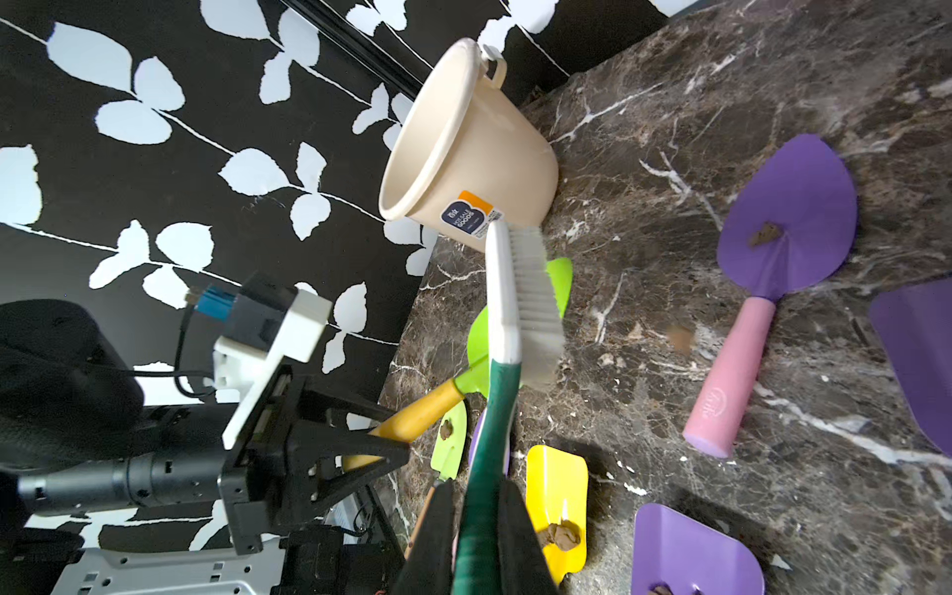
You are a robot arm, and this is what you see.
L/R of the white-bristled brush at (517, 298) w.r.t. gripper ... right
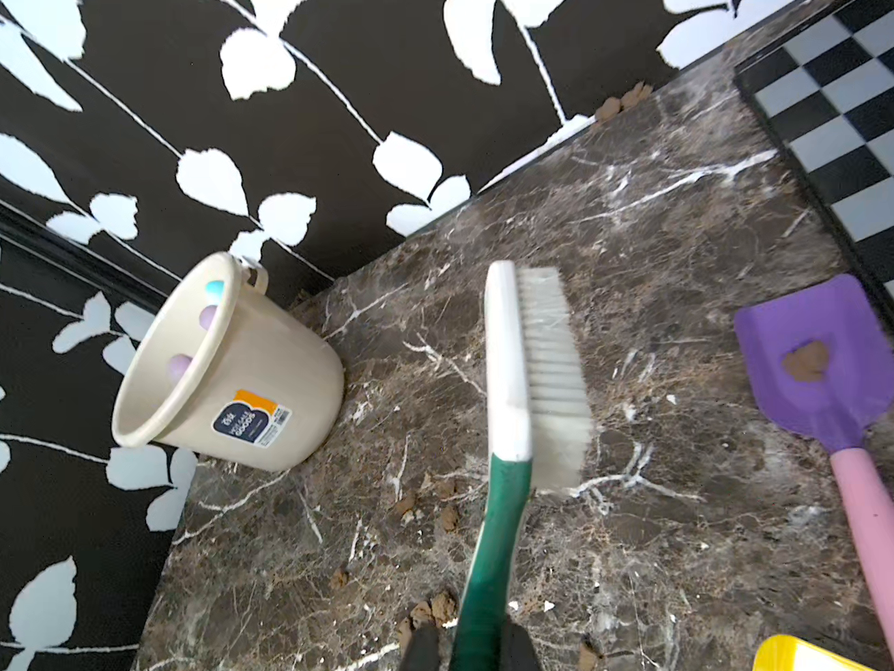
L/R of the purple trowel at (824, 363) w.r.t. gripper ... right
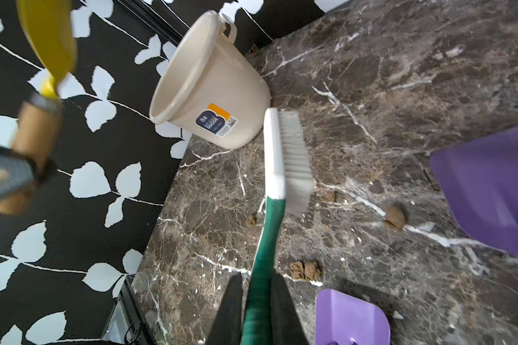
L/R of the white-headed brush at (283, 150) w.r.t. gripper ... right
